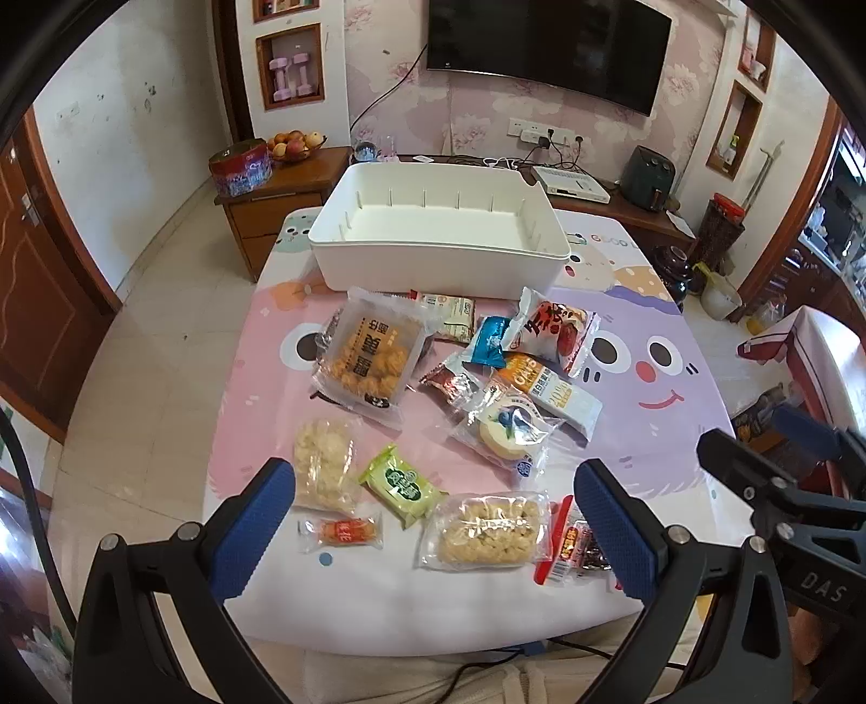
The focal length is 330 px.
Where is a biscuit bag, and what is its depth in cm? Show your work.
Pixel: (368, 358)
Edge pixels: (350, 409), (392, 296)
Span in pixels = sqrt((392 - 350)^2 + (409 - 296)^2) = 121 px
True span ≈ 11.7 cm
Distance from the camera = focal length * true span / span in pixels = 330 * 11.7 / 121 = 31.9 cm
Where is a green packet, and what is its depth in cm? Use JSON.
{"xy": [404, 485], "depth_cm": 27.3}
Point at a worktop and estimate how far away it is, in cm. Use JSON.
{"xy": [663, 424], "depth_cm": 32.2}
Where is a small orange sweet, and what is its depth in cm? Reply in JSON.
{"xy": [341, 532], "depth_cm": 24.3}
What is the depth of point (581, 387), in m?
0.348
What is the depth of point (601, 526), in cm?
8.5
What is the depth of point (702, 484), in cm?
27.7
